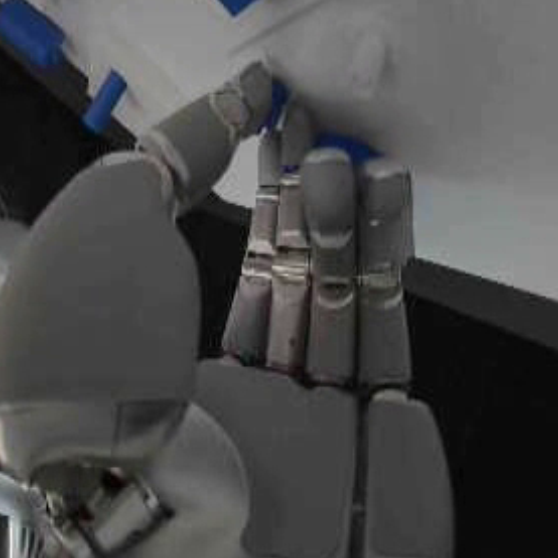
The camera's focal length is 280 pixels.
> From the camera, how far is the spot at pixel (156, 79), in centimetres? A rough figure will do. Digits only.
14
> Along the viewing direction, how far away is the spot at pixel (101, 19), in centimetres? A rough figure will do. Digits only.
11
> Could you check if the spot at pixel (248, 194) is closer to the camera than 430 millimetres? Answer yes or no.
Yes.
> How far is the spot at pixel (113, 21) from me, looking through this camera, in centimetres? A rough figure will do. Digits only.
11
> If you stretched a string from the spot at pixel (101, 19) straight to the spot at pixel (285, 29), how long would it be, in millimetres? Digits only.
127
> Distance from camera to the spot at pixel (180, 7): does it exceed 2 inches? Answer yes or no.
Yes.
